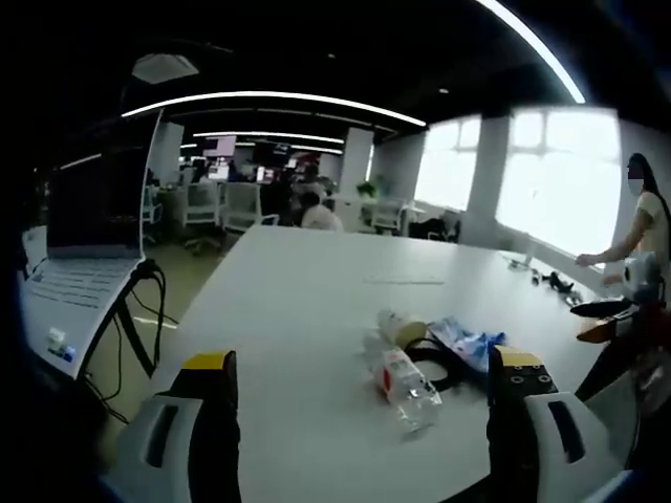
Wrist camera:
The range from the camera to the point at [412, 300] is 0.58 m.
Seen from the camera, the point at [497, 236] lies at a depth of 1.68 m.
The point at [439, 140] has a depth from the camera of 3.80 m.
